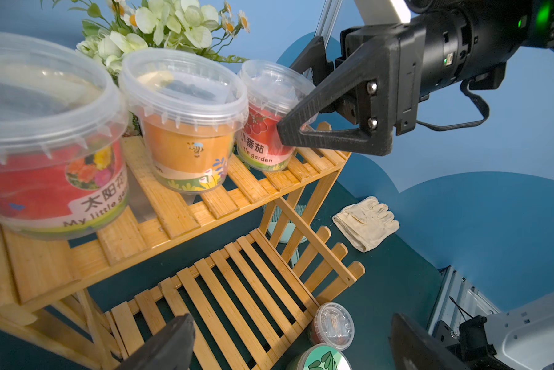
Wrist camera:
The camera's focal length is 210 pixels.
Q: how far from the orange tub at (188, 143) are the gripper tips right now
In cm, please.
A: 10.3 cm
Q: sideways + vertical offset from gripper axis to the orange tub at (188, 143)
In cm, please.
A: left 5.9 cm, up 6.1 cm
